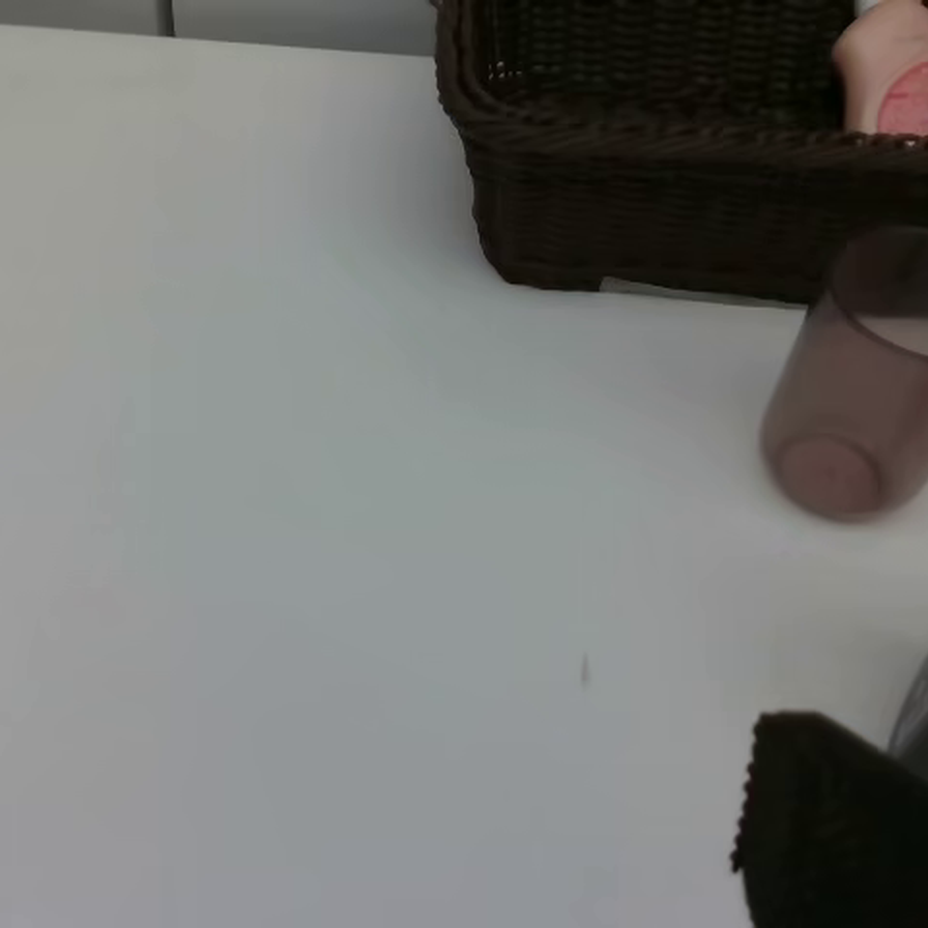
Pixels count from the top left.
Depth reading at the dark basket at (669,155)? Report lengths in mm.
449 mm or so.

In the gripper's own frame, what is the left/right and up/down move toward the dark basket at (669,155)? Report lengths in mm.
The offset is 128 mm to the right and 10 mm up.

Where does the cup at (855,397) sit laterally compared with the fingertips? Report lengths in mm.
Estimate: 180 mm to the right.

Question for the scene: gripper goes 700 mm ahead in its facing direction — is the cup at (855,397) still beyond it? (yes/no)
no

